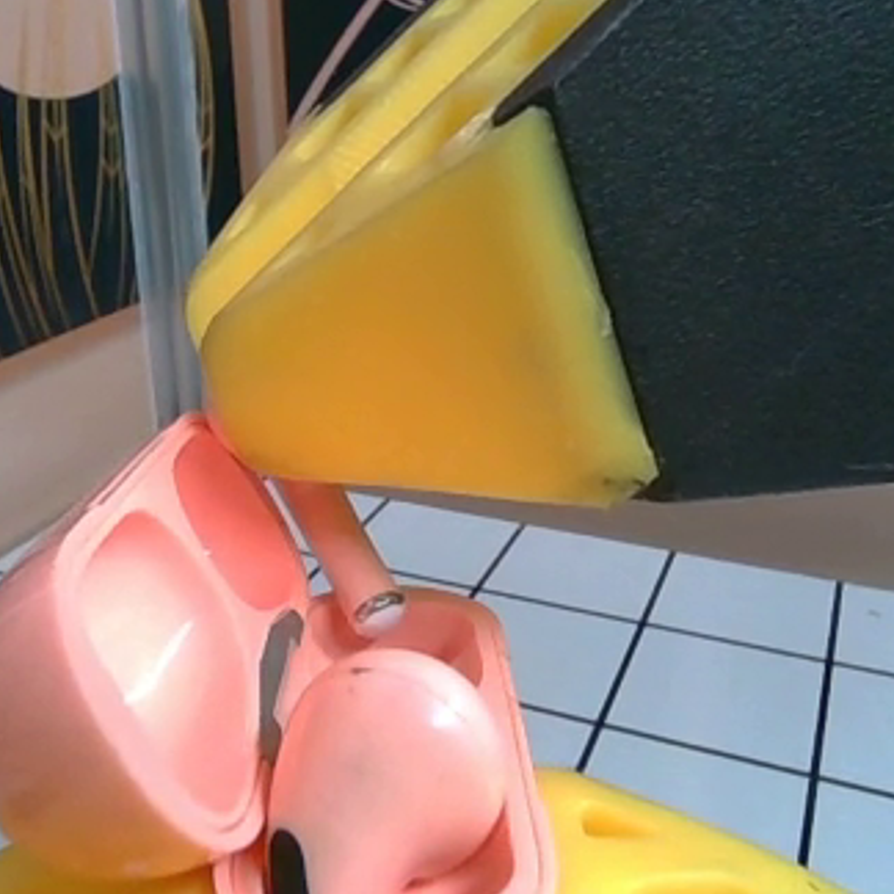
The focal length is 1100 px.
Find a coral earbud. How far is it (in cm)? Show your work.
Location: (387, 796)
Opposite edges: (271, 786), (503, 786)
Apparent span = 503 − 271 = 232 px
Physical span ≈ 1.5 cm
Depth = focal length × physical span / apparent span = 1100 × 1.5 / 232 = 7.1 cm
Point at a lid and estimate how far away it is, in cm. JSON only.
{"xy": [111, 674], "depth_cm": 6.4}
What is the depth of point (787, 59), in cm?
8.3
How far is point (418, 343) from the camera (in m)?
0.091
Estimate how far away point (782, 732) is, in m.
0.528
